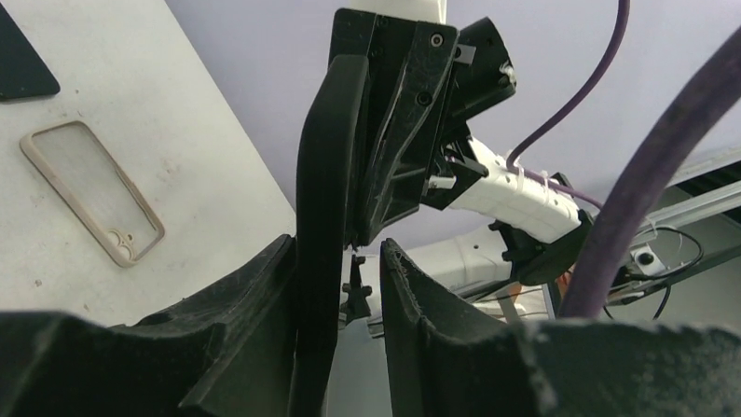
[INFO] the phone at (4,64) z distance from camera: 35.8 cm
[INFO] sideways offset of the phone at (4,64) from fingertips: left 31.0 cm
